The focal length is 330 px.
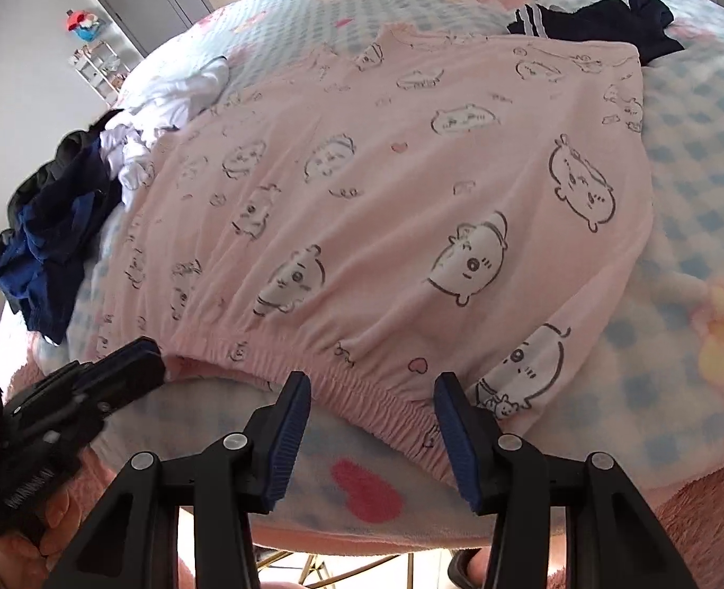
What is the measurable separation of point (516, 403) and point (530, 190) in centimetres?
8.7

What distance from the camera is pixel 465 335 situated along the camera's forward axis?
0.123 meters

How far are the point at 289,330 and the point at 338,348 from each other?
28 mm

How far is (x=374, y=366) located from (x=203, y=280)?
0.126 metres

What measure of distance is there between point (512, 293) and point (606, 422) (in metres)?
0.066

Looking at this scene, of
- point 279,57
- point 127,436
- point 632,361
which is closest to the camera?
point 632,361

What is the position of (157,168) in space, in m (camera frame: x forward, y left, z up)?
(0.311, 0.244, 0.149)

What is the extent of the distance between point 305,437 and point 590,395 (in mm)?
124

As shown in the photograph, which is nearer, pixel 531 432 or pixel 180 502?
pixel 180 502

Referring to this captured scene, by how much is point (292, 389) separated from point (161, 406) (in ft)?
0.454

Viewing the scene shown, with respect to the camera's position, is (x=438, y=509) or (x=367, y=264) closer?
(x=438, y=509)

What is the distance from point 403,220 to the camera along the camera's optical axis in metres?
0.150

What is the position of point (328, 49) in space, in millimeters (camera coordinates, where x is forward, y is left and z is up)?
(324, 44, 310)

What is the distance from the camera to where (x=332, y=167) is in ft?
0.616

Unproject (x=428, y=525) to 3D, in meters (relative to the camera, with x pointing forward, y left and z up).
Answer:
(0.113, -0.028, -0.099)

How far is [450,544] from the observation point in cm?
11.2

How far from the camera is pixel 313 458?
0.134 m

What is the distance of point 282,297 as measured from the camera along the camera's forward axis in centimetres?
15.9

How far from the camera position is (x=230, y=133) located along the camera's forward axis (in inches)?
10.90

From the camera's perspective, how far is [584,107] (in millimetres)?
142

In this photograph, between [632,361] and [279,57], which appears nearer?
[632,361]

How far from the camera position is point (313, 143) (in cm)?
20.9

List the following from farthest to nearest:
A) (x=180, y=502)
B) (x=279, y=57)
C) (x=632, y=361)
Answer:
1. (x=279, y=57)
2. (x=632, y=361)
3. (x=180, y=502)
